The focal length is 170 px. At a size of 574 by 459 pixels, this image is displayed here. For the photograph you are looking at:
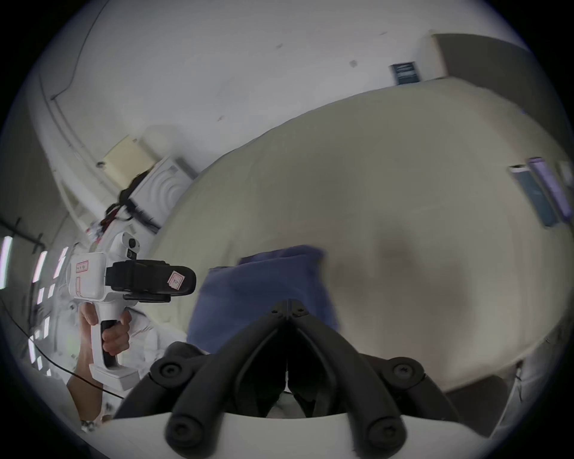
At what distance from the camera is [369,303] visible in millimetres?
178

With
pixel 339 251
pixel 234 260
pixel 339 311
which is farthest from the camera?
pixel 234 260

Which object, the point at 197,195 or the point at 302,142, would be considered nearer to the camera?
the point at 302,142

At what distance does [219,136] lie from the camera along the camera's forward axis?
115.6cm

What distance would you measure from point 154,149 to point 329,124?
1.78 meters

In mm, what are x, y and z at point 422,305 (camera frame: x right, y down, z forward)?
(155, 86, 140)

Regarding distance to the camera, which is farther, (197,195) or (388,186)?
(197,195)

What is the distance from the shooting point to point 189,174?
1.53m

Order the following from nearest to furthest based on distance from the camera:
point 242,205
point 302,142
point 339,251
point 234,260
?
point 339,251 → point 234,260 → point 242,205 → point 302,142

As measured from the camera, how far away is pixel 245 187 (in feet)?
1.78

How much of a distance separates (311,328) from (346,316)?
0.456 feet

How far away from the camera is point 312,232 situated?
28.9 cm

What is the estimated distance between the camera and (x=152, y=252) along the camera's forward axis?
821 millimetres

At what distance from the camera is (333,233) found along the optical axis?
0.27m

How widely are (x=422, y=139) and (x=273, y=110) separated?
3.244 ft

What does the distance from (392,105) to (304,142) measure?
365 millimetres

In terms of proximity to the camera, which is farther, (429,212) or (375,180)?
(375,180)

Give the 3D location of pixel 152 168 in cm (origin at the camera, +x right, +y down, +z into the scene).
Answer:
(-130.2, -59.3, 122.8)

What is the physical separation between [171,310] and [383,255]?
1.853 feet

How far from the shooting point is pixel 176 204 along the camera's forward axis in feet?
3.56

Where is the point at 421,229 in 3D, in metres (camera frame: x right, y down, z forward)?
(0.188, 0.000, 0.188)

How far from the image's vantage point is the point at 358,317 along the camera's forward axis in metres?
0.17

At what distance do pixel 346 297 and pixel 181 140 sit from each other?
1.70 m
